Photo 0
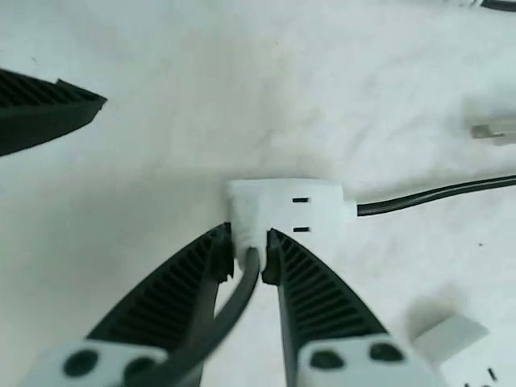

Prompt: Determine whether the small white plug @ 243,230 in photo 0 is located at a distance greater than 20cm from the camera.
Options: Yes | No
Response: No

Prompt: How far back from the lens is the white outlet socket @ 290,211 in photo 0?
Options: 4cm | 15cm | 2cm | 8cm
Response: 15cm

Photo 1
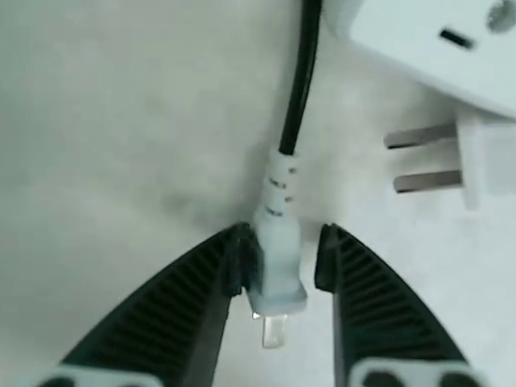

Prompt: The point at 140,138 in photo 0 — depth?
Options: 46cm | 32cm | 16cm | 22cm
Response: 16cm

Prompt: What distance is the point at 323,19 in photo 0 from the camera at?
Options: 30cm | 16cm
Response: 16cm

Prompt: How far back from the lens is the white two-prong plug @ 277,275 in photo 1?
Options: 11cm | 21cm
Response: 11cm

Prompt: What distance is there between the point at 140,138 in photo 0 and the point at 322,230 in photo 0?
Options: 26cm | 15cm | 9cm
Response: 9cm

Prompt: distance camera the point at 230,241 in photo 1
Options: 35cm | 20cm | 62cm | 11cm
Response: 11cm

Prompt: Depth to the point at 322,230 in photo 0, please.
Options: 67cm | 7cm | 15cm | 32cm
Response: 15cm

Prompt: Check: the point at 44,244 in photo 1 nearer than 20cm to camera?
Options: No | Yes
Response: Yes

